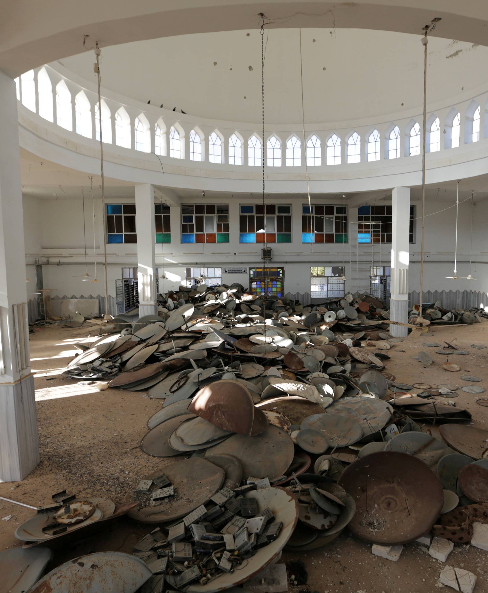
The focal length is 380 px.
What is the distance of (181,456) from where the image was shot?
5.50m

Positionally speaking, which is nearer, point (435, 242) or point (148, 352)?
point (148, 352)

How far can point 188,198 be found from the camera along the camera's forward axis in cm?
1969

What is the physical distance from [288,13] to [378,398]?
651 centimetres

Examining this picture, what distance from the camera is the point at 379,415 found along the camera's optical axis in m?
6.06

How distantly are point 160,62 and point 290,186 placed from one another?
679 centimetres

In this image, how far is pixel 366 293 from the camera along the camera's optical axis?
21156 mm

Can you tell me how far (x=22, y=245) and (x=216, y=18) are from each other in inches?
147

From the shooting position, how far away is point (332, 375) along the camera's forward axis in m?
8.09

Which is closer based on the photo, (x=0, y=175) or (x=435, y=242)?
(x=0, y=175)

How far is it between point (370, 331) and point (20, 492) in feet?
42.7

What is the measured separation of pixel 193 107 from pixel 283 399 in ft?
43.2

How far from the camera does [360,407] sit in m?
6.35

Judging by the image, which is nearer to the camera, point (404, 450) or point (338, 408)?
point (404, 450)

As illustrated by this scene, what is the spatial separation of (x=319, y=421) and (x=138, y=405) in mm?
3789

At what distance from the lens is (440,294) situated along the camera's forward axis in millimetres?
22016

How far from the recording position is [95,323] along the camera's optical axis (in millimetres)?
18172

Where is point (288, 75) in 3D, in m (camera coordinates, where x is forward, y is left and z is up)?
(15.00, -1.75, 8.75)

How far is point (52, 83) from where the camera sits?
1058 centimetres

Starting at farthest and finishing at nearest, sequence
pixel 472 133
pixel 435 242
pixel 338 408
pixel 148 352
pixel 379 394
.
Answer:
pixel 435 242
pixel 472 133
pixel 148 352
pixel 379 394
pixel 338 408

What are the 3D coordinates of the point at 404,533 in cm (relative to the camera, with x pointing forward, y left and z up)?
(382, -162, -239)

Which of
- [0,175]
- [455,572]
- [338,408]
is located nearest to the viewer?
[455,572]

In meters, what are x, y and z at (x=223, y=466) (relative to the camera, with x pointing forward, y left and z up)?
(4.75, 0.25, -2.14)
